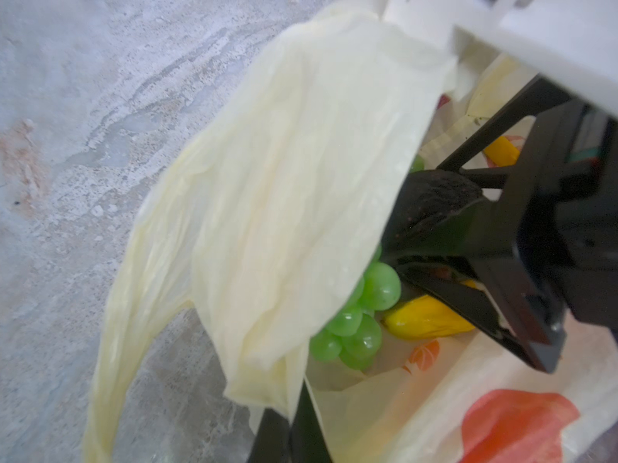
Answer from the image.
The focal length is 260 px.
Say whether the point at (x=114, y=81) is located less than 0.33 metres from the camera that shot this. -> yep
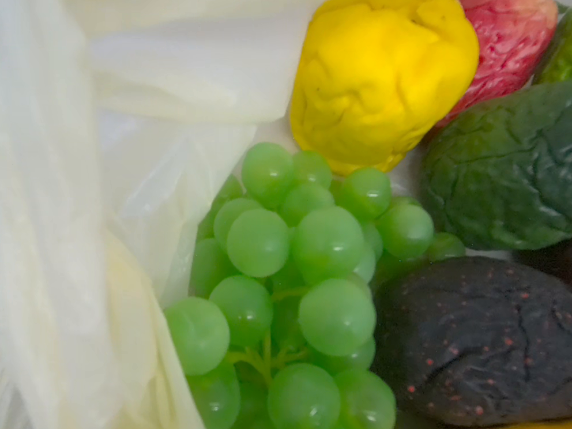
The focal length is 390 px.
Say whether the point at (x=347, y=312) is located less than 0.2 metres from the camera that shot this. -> yep
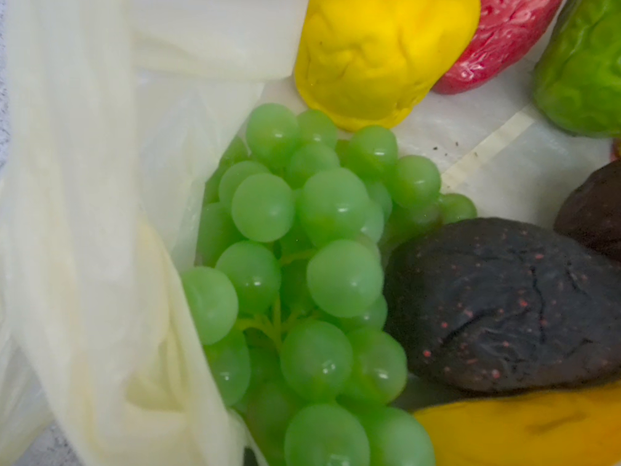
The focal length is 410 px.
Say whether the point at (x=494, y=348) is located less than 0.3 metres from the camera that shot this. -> yep
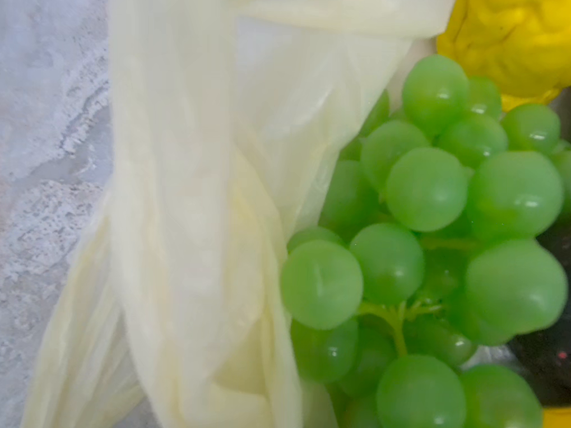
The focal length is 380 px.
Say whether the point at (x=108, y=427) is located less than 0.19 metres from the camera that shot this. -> yep
